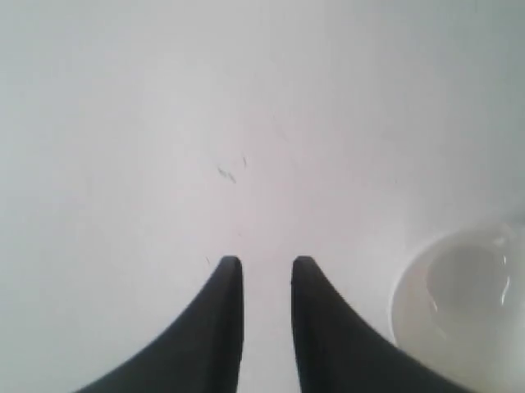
Operator: Which way should you move, and how far in each direction, so you point directly at the white bowl seen at (463, 303)? A rough figure will do. Don't use digits.
Robot: Right fourteen centimetres / down eleven centimetres.
Operator: If the gripper moves 30 centimetres in the direction it points, is it still short of the white bowl seen at (463, 303), or not? Yes or no?
Robot: No.
